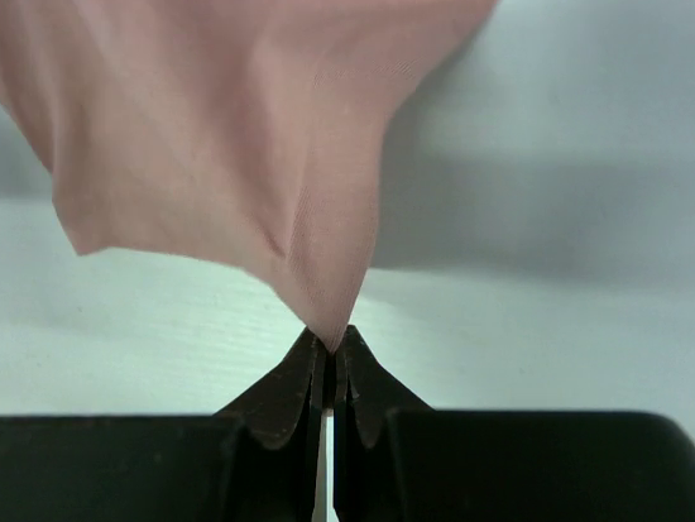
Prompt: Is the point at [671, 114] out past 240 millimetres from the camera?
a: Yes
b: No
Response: b

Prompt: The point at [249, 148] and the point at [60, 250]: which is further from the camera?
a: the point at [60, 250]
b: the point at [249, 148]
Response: a

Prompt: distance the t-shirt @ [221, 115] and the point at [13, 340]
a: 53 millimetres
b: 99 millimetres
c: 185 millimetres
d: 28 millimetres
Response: c

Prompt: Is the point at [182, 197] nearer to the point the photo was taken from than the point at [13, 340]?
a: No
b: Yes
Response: b

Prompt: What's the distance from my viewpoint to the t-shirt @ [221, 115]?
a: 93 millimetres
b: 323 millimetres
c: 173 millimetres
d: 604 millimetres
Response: c

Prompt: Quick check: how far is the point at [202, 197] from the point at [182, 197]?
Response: 10 millimetres.

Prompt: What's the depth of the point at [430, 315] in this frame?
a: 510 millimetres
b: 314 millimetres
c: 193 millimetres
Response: c

